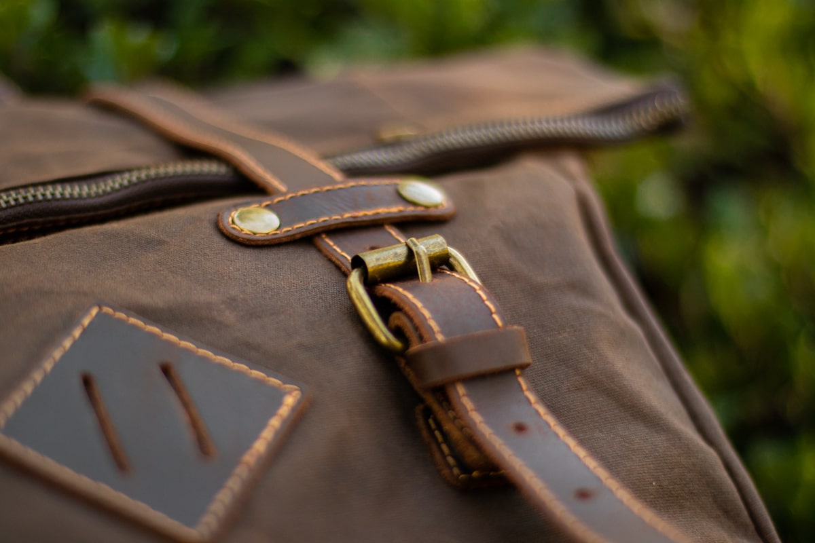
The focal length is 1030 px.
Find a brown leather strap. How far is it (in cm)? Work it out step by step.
Position in the image: (331, 211)
Edge pixels: (217, 224), (447, 198)
Apparent span = sqrt((447 - 217)^2 + (224 - 198)^2) = 231 px
Real span ≈ 6.3 cm
Distance = focal length * real span / apparent span = 1030 * 6.3 / 231 = 28.1 cm
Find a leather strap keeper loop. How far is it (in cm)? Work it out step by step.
Position in the image: (468, 356)
Edge pixels: (410, 367), (526, 344)
Apparent span = sqrt((526 - 410)^2 + (367 - 344)^2) = 118 px
Real span ≈ 2.8 cm
Distance = focal length * real span / apparent span = 1030 * 2.8 / 118 = 24.4 cm
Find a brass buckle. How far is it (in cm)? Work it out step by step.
Position in the image: (394, 269)
Edge pixels: (357, 309), (445, 241)
Apparent span = sqrt((445 - 357)^2 + (309 - 241)^2) = 111 px
Real span ≈ 2.9 cm
Distance = focal length * real span / apparent span = 1030 * 2.9 / 111 = 26.9 cm
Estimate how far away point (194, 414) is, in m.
0.233
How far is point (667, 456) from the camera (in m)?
0.266
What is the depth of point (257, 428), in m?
0.234
